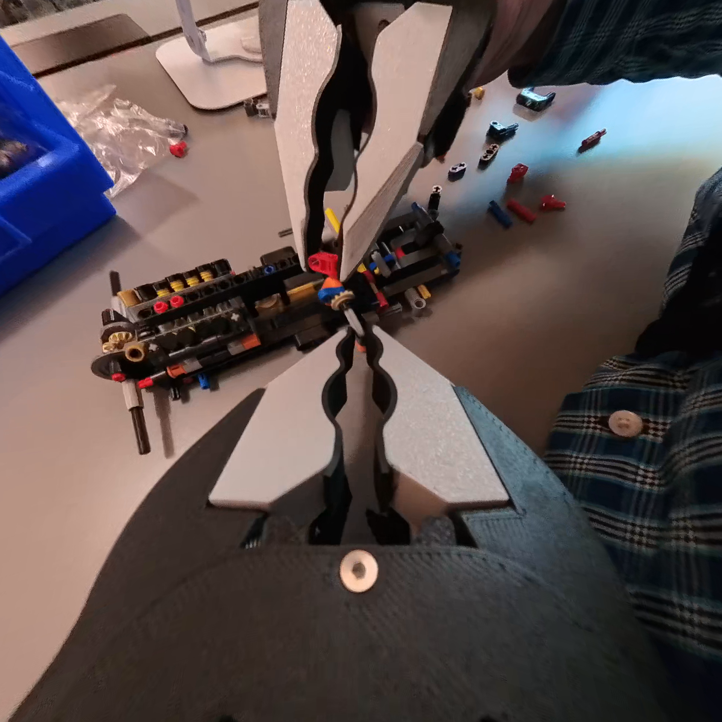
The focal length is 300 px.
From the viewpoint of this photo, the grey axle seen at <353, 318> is 14.5 centimeters away.
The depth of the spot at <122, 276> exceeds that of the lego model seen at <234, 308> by 5.1 centimeters.
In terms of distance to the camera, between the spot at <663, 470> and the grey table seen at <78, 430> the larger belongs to the grey table seen at <78, 430>.
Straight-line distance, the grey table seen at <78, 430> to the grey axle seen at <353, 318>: 15.9 centimeters.
